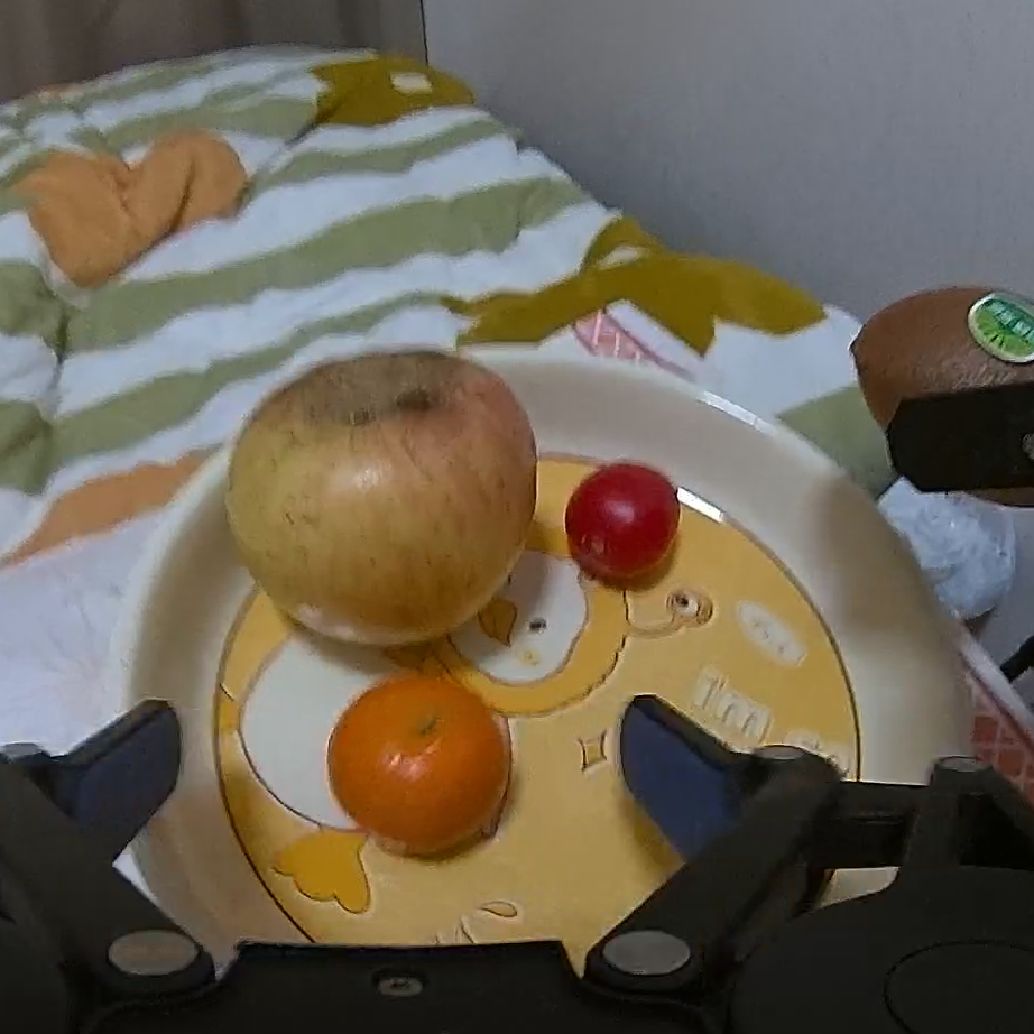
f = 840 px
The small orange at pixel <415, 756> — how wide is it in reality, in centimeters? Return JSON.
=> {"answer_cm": 3.8}
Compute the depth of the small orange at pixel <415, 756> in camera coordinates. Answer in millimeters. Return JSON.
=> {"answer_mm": 161}
